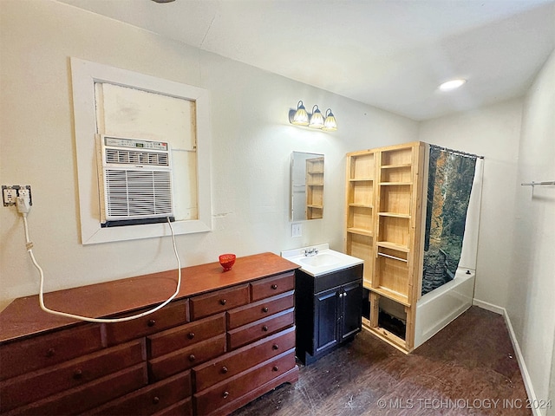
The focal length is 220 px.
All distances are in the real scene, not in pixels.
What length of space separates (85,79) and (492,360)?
3.79 m

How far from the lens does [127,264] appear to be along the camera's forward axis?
1.52m

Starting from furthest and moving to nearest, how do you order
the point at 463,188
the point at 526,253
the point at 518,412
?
the point at 463,188
the point at 526,253
the point at 518,412

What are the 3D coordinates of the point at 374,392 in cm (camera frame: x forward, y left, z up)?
(168, -73, -138)

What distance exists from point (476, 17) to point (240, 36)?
148cm

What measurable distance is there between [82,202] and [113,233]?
0.82ft

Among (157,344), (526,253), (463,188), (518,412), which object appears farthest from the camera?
(463,188)

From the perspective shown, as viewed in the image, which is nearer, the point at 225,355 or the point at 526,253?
the point at 225,355

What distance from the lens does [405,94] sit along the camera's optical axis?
97.8 inches

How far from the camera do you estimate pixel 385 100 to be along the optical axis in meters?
2.64

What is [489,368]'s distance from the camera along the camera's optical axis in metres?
1.90

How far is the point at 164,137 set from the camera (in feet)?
5.23

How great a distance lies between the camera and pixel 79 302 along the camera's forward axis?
1.20 meters

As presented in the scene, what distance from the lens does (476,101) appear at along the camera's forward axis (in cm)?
267

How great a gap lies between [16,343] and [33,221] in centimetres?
67

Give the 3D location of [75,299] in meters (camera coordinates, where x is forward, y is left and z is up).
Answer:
(1.24, 1.12, -0.51)

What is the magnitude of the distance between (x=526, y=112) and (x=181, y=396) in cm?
393

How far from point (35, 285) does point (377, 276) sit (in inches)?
108

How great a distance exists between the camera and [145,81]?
151 centimetres

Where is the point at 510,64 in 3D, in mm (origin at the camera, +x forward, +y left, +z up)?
(1858, -1937, 1194)

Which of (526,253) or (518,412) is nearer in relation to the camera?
(518,412)

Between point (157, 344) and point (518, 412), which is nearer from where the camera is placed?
point (157, 344)

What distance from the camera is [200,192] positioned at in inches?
68.7
